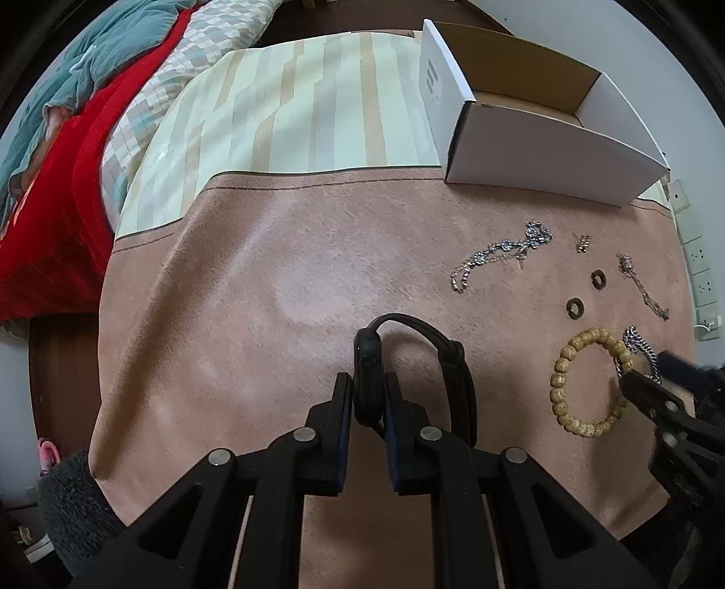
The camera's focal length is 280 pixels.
[INFO] depth reading for point (520, 329): 5.5in
[INFO] point (176, 479) z-depth: 5.2in
[INFO] point (369, 421) depth (from camera): 3.9in
[INFO] deeper of point (379, 407) and point (506, 379): point (506, 379)
